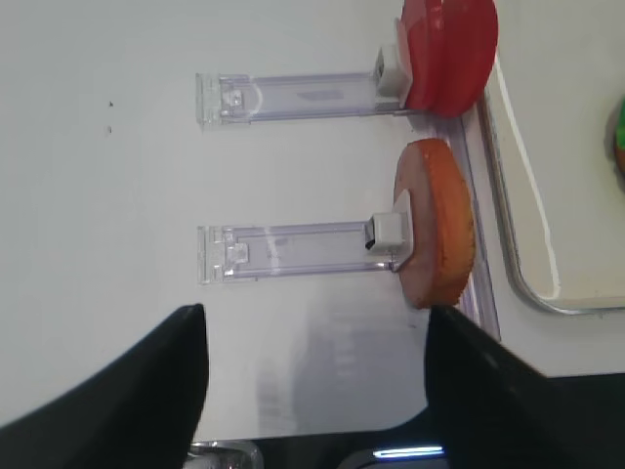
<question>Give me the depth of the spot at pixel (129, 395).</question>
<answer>7.7 centimetres</answer>
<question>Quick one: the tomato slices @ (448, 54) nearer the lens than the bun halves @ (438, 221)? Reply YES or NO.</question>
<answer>NO</answer>
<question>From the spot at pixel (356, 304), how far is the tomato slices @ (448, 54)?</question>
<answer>16.1 centimetres</answer>
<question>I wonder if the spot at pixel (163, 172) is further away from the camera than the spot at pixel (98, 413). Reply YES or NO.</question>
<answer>YES</answer>
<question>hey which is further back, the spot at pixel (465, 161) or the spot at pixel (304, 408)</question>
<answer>the spot at pixel (465, 161)</answer>
